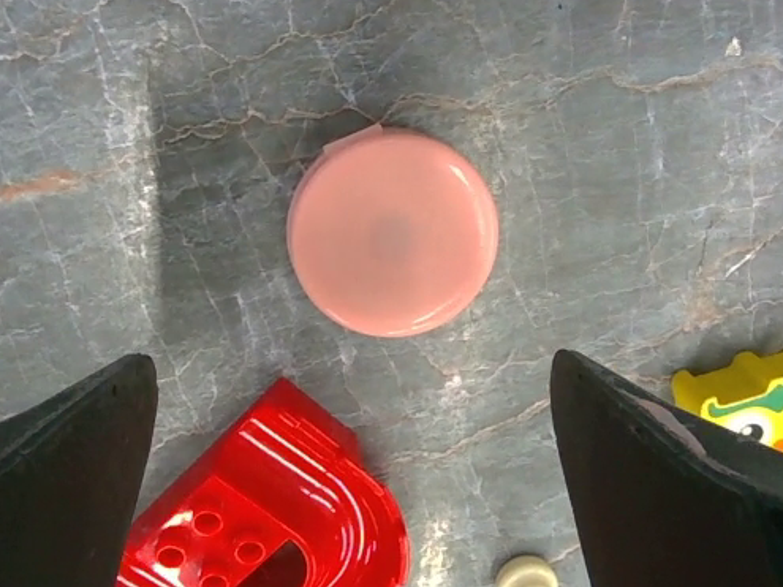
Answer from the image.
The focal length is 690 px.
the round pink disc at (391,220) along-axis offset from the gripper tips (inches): 1.7
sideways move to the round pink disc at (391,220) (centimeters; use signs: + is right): 1.1
